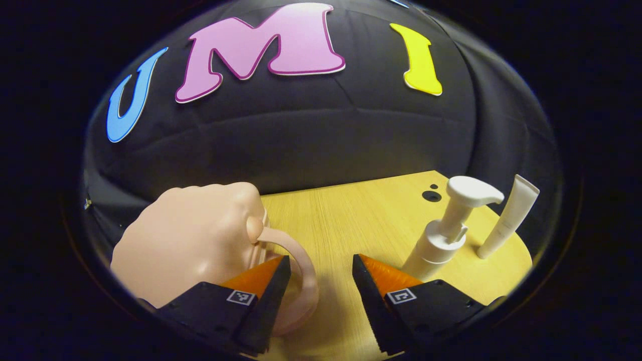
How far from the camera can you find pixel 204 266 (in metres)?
0.099

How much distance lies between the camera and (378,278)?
9.1 centimetres

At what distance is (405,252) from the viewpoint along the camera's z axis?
8.36 inches

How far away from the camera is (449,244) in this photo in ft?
0.284

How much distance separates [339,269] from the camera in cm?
20.0

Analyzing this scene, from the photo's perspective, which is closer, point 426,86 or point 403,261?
point 403,261

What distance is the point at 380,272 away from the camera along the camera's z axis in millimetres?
99

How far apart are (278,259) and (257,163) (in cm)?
28.5

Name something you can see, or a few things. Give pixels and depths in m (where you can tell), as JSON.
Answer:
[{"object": "white pump-dispenser bottle", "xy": [441, 235], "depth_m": 0.095}, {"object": "pale wooden bench", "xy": [351, 221], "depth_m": 0.298}, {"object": "slim white squeeze tube", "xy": [506, 221]}]

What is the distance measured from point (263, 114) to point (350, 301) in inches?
15.18

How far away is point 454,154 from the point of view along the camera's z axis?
17.15 inches

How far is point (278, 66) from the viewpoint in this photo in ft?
0.741

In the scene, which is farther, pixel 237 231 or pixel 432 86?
pixel 432 86

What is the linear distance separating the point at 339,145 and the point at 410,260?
304 mm

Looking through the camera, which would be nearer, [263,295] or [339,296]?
[263,295]

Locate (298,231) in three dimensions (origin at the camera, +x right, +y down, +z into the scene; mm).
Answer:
(-47, 96, 278)

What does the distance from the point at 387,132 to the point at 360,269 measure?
0.355 m

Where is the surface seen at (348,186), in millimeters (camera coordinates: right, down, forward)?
(63, 8, 415)
